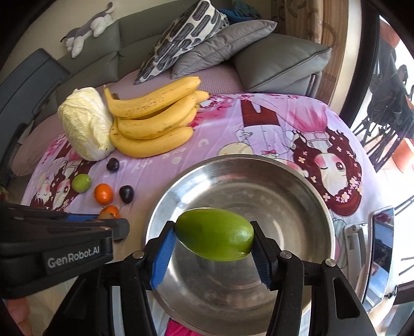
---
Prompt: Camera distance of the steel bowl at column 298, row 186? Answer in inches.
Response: 7 inches

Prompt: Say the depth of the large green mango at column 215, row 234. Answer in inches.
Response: 4 inches

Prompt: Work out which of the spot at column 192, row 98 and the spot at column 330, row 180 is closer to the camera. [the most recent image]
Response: the spot at column 330, row 180

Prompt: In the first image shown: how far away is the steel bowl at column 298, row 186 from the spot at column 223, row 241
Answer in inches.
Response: 6 inches

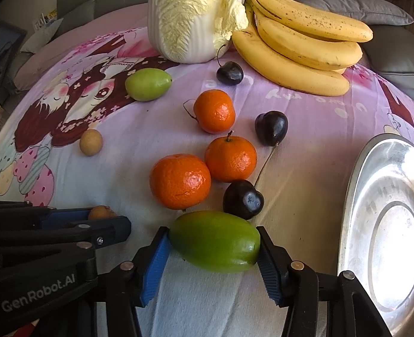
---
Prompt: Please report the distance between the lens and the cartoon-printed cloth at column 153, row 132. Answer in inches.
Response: 6 inches

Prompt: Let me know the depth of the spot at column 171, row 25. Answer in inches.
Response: 6 inches

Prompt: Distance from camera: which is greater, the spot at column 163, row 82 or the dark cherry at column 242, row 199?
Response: the spot at column 163, row 82

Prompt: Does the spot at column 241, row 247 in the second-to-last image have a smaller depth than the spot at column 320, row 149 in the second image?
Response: yes

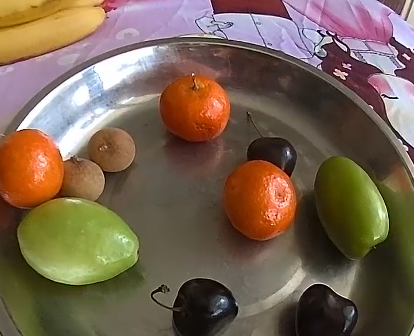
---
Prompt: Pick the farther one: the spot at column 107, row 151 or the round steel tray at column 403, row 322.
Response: the spot at column 107, row 151

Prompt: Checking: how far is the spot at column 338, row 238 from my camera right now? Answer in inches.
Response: 6 inches

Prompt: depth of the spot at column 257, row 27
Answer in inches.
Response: 12 inches

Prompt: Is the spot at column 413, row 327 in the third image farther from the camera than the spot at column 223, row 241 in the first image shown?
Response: yes

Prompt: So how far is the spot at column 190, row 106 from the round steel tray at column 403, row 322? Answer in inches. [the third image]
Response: 6 inches

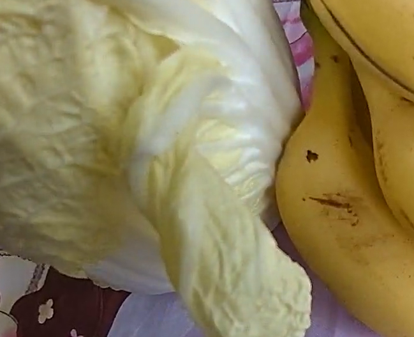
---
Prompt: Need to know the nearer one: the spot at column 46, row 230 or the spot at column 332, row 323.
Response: the spot at column 46, row 230

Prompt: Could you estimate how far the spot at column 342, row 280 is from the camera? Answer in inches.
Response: 4 inches

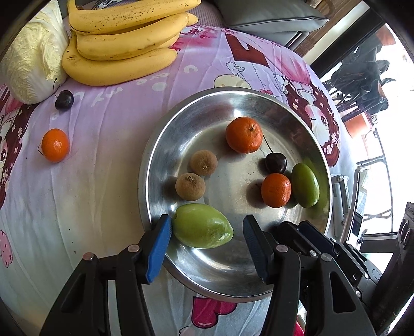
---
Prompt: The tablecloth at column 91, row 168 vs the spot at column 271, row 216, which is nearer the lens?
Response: the tablecloth at column 91, row 168

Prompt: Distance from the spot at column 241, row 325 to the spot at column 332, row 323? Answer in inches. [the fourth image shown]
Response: 3 inches

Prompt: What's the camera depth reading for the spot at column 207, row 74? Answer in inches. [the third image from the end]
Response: 9 inches

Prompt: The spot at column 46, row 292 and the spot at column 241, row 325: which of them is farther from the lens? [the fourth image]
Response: the spot at column 46, row 292

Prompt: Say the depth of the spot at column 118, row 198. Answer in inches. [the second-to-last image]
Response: 3 inches

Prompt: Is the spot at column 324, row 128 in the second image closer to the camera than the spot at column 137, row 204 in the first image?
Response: yes

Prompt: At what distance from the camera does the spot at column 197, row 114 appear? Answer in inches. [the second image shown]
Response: 5 inches

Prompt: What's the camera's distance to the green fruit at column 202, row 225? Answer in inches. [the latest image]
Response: 5 inches

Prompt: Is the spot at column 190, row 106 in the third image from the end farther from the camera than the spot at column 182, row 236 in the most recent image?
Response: yes

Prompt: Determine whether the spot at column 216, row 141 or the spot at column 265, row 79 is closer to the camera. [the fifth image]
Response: the spot at column 216, row 141

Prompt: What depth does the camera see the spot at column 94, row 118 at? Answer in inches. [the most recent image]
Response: 6 inches

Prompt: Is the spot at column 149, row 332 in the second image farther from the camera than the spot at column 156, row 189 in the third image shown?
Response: no

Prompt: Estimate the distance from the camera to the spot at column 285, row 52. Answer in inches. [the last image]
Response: 11 inches

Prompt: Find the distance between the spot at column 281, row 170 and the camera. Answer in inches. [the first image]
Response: 8 inches

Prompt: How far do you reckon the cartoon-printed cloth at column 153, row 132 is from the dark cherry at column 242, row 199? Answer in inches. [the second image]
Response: 4 inches

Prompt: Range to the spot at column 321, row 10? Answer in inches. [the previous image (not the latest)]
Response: 3 inches

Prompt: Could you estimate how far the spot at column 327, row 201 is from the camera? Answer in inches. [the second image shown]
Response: 5 inches

